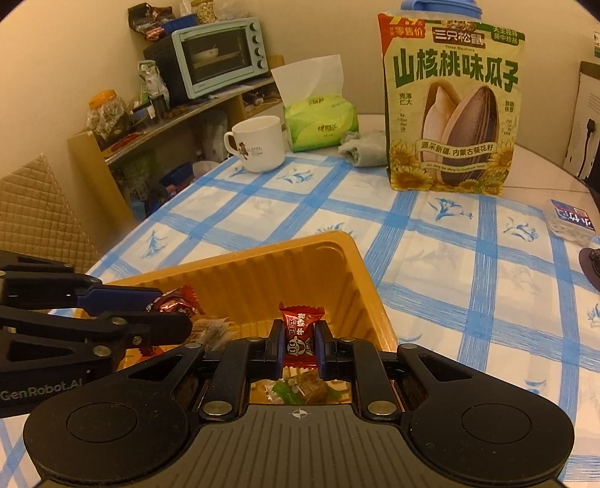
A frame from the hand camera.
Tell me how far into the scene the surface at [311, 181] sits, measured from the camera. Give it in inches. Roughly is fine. 17 in
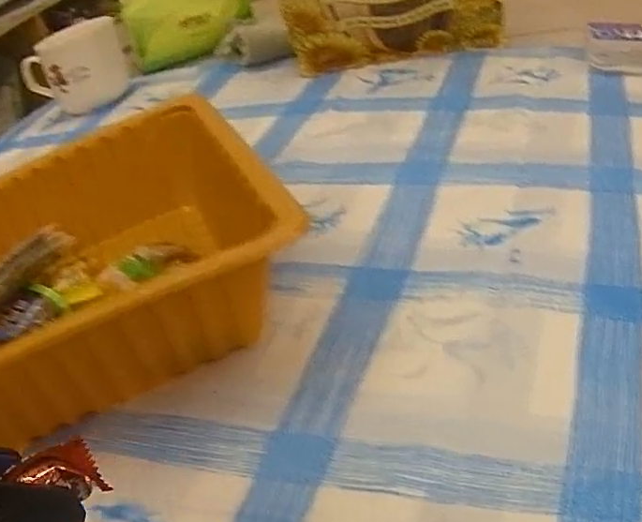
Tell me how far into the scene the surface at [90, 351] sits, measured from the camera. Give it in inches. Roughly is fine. 11 in
